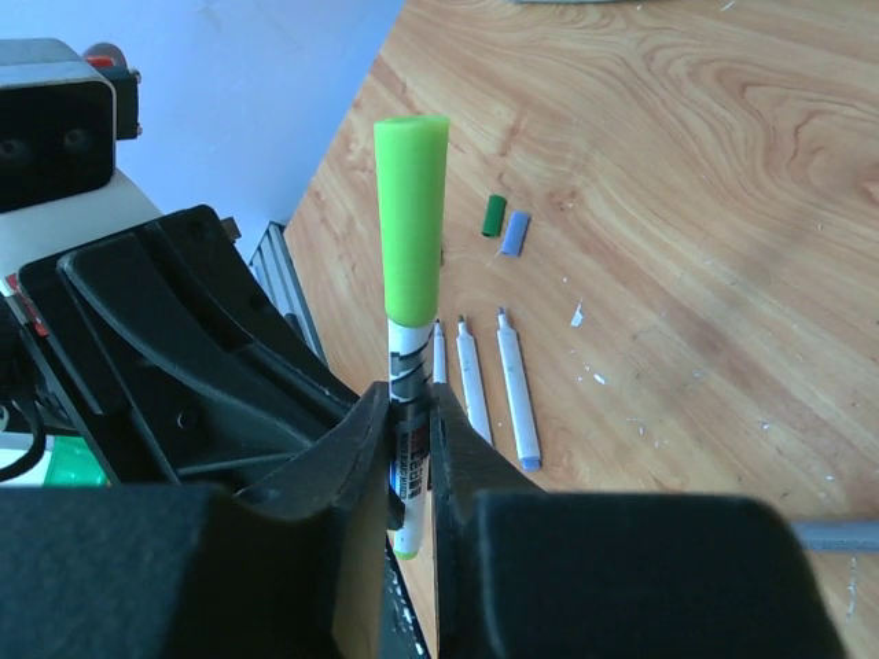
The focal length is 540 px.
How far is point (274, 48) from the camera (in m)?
0.647
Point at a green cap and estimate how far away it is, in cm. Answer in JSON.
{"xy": [409, 143], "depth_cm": 8.7}
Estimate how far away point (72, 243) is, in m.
0.167
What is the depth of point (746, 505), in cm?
3.4
